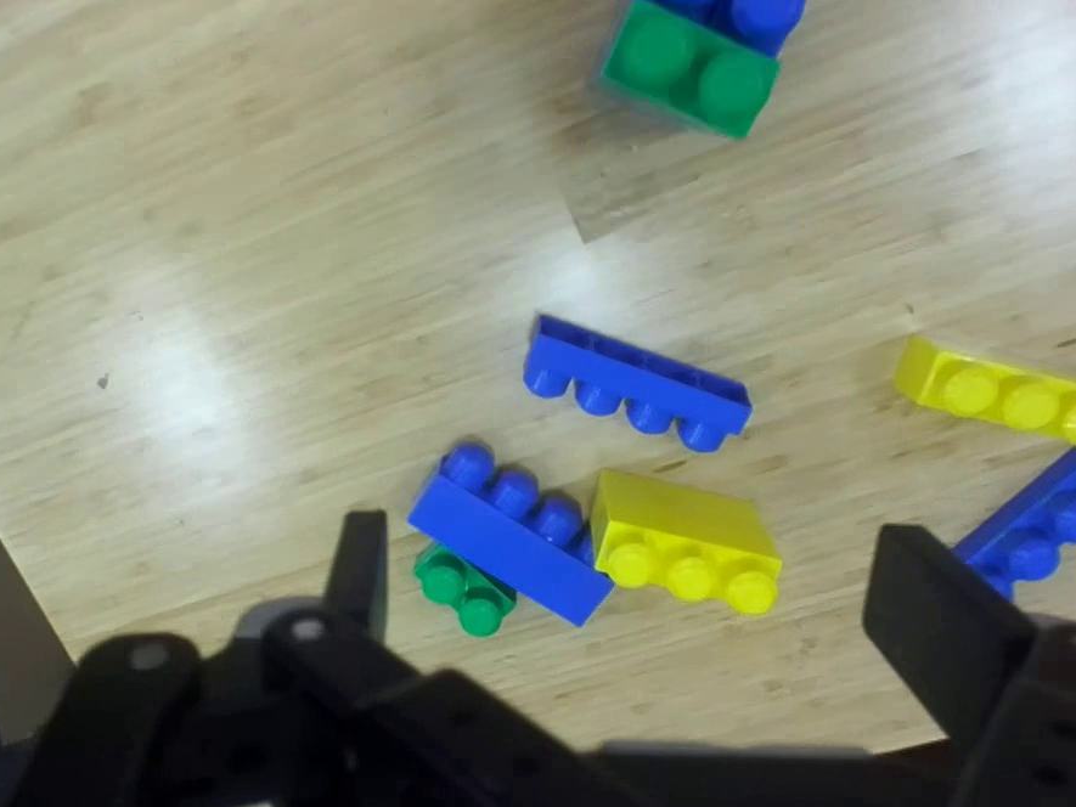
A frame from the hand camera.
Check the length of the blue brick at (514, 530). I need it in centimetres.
12.9
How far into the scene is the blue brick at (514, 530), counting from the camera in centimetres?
53.4
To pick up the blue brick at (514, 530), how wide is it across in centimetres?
6.0
